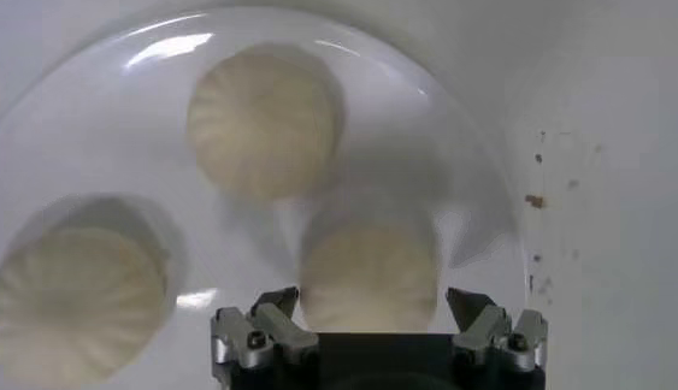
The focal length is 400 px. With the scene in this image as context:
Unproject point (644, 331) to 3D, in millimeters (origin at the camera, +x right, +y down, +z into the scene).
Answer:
(214, 95, 263)

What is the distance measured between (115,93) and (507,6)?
0.25 meters

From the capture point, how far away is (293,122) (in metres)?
0.22

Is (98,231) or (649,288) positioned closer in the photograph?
(98,231)

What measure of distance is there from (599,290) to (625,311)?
2.6 cm

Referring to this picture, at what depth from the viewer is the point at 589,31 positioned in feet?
0.86

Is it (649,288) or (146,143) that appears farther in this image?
(649,288)

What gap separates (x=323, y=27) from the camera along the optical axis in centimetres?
23.2

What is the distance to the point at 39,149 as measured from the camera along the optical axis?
219mm

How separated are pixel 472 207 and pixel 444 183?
2.3cm

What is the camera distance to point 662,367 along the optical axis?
26.4 cm

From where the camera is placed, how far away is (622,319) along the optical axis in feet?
0.86

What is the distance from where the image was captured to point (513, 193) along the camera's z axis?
0.25 m

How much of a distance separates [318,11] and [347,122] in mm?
71

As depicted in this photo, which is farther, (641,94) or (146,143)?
(641,94)

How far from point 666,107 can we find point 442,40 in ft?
0.55

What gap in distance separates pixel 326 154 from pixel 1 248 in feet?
0.59

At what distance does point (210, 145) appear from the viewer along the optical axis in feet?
0.71

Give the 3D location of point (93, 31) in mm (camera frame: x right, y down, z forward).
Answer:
(-140, -93, 230)

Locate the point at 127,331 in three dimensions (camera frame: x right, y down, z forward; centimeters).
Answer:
(-11.0, 7.1, 20.6)

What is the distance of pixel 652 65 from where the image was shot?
26.6cm
